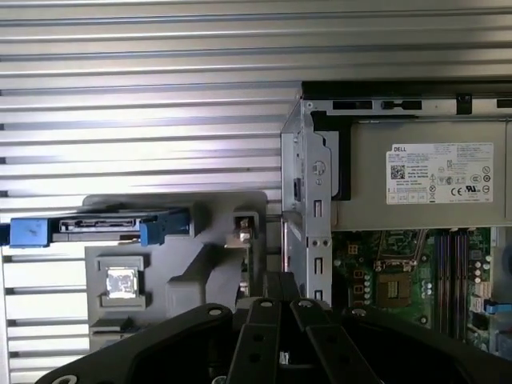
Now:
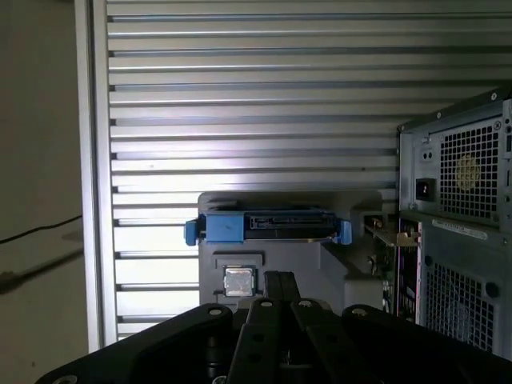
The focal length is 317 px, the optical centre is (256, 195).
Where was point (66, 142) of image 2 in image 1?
hidden
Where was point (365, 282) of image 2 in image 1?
[183, 283]
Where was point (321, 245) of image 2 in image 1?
[203, 246]
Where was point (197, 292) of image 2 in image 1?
[84, 294]
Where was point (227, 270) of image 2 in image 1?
[109, 272]
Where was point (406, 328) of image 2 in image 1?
on the gripper
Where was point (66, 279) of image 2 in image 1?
hidden
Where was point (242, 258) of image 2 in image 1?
[123, 260]
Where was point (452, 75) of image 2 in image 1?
[335, 74]
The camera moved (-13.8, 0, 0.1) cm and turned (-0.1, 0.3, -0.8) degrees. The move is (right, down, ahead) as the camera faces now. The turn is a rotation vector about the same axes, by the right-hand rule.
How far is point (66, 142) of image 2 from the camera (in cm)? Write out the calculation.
Match in image 1: hidden, so can't triangulate
Estimated depth ≈ 117.0 cm
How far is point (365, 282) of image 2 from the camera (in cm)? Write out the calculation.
Match in image 1: (183, 283)
Lens distortion: small
Corrected for the turn = (183, 283) rotated by (0.1, -0.3, 0.8) degrees = (180, 281)
Shift in x = 180 - 365 = -185 px
Pixels from centre = 180 - 256 = -76 px
Depth = (focal length * move right - pixels from centre * move ahead) / shift = (317 * (-13.8) - (-76) * 0.1) / (-185) = (-4374.6 - (-7.6)) / (-185) = -4367 / (-185) = 23.6 cm
